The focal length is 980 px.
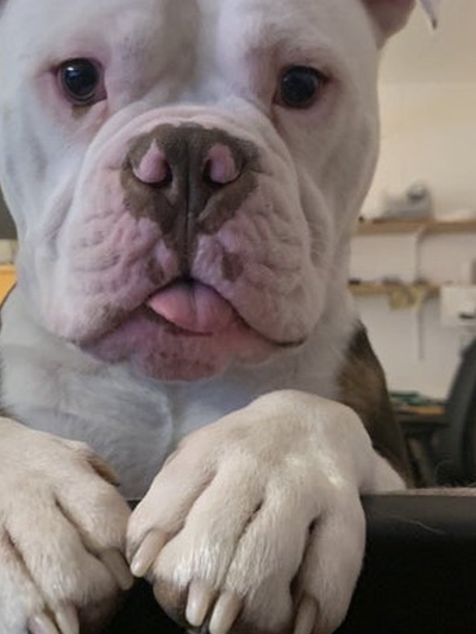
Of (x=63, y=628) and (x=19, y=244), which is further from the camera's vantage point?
(x=19, y=244)

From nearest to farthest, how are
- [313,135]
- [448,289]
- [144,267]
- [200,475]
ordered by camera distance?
1. [200,475]
2. [144,267]
3. [313,135]
4. [448,289]

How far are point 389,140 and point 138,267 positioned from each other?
5815mm

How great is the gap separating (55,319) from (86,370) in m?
0.07

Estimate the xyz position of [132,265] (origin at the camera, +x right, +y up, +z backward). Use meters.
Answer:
(-0.08, 0.04, -0.78)

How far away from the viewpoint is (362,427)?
28.3 inches

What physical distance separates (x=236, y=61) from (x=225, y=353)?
28cm

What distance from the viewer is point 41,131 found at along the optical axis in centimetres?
92

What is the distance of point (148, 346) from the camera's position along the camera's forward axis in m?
0.80

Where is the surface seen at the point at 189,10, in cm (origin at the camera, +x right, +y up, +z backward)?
(-4, 28, -90)

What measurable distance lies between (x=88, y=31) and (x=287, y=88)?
0.63 feet

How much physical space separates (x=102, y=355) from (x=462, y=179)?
5.79 metres

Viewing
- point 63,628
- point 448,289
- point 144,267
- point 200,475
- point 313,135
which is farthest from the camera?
point 448,289

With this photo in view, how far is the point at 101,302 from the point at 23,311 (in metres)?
0.20

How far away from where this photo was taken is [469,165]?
20.8 feet

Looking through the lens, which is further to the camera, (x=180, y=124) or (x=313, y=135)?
(x=313, y=135)

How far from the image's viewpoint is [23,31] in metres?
0.94

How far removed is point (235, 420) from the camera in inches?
23.8

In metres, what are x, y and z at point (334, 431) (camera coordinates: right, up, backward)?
(0.06, -0.07, -0.62)

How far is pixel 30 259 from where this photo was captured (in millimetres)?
934

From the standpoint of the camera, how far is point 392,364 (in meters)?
6.32

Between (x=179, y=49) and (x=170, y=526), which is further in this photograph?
(x=179, y=49)

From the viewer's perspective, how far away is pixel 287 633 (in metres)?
0.42
